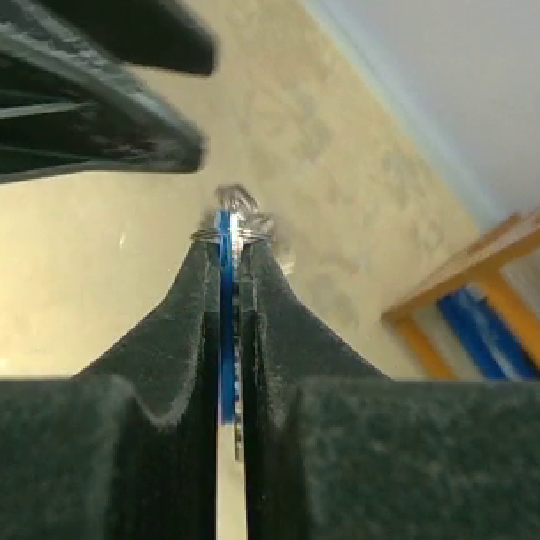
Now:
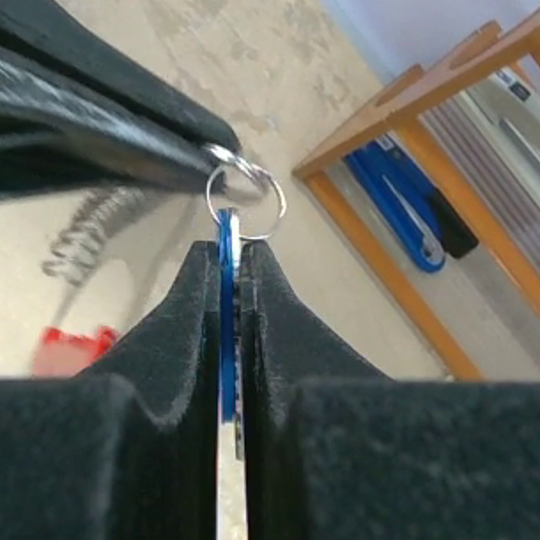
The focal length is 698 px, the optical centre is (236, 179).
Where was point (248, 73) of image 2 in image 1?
[342, 216]
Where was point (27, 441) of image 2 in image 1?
on the gripper
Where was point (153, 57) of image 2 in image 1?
[251, 198]
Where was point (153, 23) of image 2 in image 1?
[253, 167]
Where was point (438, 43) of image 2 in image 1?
[537, 193]
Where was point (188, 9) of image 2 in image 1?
[288, 155]
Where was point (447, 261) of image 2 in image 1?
out of view
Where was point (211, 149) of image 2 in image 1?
moved
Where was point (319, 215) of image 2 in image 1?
[408, 361]
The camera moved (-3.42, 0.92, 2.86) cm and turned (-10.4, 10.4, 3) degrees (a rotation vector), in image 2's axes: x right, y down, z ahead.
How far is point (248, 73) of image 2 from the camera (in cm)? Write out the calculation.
Match in image 1: (342, 216)
Lens distortion: small
Without the rotation = (342, 216) rotated by (10.4, -10.4, -3) degrees = (213, 86)
Shift in x = 213 - 248 = -35 px
Pixels from centre = 213 - 236 = -23 px
Depth = (focal length × move right - pixels from centre × move ahead) / shift = (698 × (-3.42) - (-23) × 2.86) / (-35) = (-2387.16 - (-65.78)) / (-35) = -2321.38 / (-35) = 66.3 cm
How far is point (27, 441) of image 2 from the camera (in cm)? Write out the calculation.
Match in image 1: it moves with the camera, so can't triangulate
Depth by eye ≈ 3.2 cm
